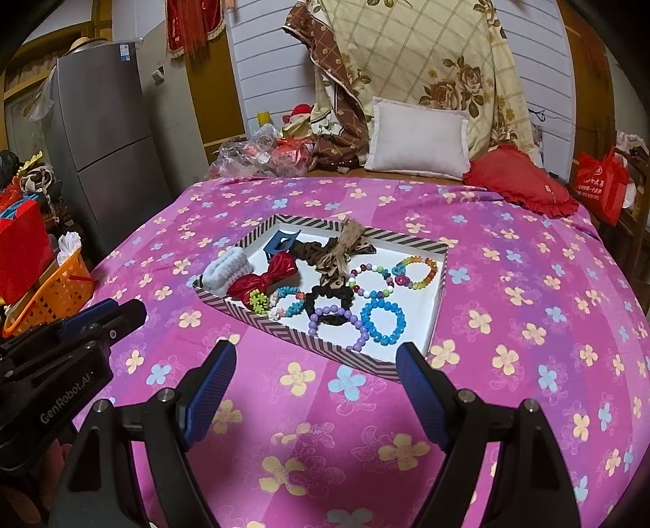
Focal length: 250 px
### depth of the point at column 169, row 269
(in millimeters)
The point at column 169, row 269 sits about 462 millimeters away.

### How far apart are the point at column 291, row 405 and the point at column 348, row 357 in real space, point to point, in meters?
Around 0.08 meters.

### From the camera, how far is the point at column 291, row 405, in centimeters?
23 centimeters.

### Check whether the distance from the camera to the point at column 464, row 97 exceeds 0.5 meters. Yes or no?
Yes.

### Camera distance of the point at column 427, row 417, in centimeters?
Maybe 8 centimeters.

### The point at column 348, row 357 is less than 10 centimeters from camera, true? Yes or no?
No.

